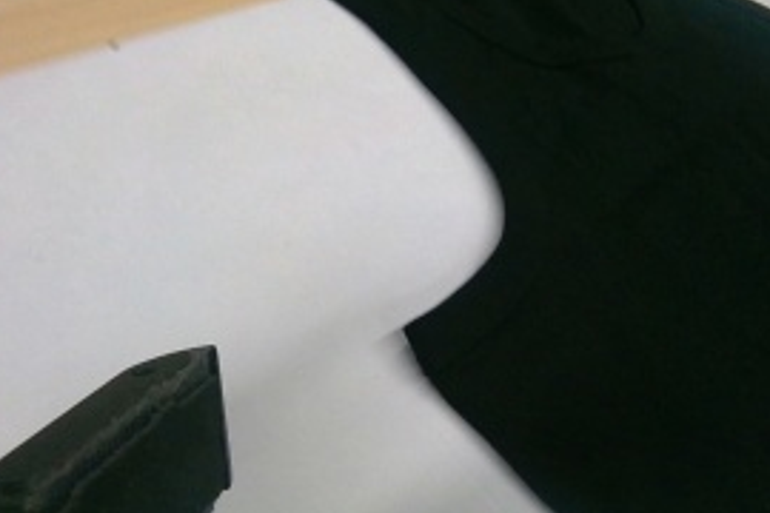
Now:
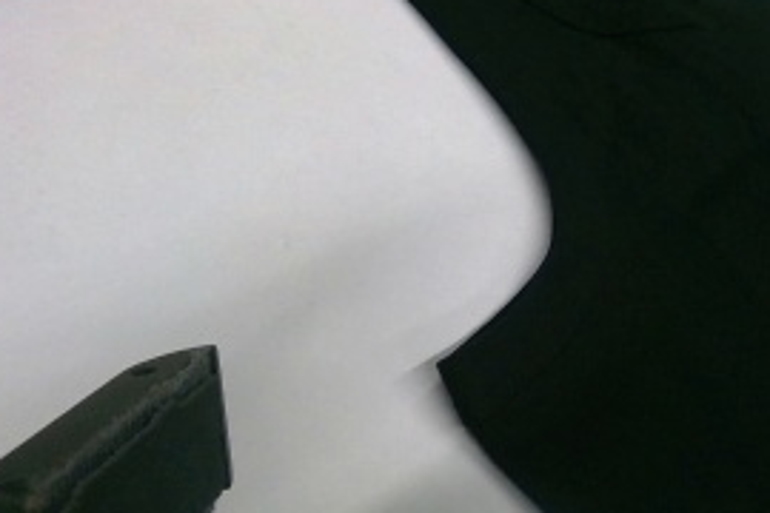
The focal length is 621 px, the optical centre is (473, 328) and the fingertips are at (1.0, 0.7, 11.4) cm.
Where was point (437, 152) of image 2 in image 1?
[409, 166]
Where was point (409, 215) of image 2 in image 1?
[384, 217]
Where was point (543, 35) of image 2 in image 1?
[501, 68]
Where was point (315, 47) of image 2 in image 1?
[307, 86]
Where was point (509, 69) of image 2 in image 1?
[471, 98]
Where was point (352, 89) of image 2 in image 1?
[338, 119]
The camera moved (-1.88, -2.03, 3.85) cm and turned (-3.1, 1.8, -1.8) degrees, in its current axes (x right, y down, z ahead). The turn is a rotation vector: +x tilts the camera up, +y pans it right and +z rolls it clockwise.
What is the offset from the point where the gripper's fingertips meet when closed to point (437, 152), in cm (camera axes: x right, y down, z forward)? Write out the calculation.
Same point in image 1: (409, 166)
Lens distortion: small
With the camera's turn undone = (409, 166) rotated by (3.1, -1.8, 1.8) degrees = (394, 127)
Shift in x = 394 - 437 = -43 px
Pixels from centre = 394 - 473 = -79 px
Depth = (focal length · move right - pixels from centre · move ahead) / shift = (621 · (-1.88) - (-79) · 3.85) / (-43) = (-1167.48 - (-304.15)) / (-43) = -863.33 / (-43) = 20.1 cm
Right of the camera = (x - centre x) · depth / focal length = (437 - 473) · 20.1 / 621 = -1.2 cm
Down from the camera = (y - centre y) · depth / focal length = (152 - 328) · 20.1 / 621 = -5.7 cm
From the fingertips = (right, down, depth) - fingertips = (-1.2, -5.7, 20.1) - (1.0, 0.7, 11.4) = (-2.2, -6.4, 8.7) cm
Between the fingers? no
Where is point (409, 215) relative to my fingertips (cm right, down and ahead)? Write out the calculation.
Same point in image 1: (384, 217)
Lens distortion: small
With the camera's turn undone = (384, 217) rotated by (3.1, -1.8, 1.8) degrees = (367, 178)
Shift in x = 367 - 409 = -42 px
Pixels from centre = 367 - 473 = -106 px
Depth = (focal length · move right - pixels from centre · move ahead) / shift = (621 · (-1.88) - (-106) · 3.85) / (-42) = (-1167.48 - (-408.1)) / (-42) = -759.38 / (-42) = 18.1 cm
Right of the camera = (x - centre x) · depth / focal length = (409 - 473) · 18.1 / 621 = -1.9 cm
Down from the camera = (y - centre y) · depth / focal length = (215 - 328) · 18.1 / 621 = -3.3 cm
From the fingertips = (right, down, depth) - fingertips = (-1.9, -3.3, 18.1) - (1.0, 0.7, 11.4) = (-2.9, -4.0, 6.7) cm
Between the fingers? no
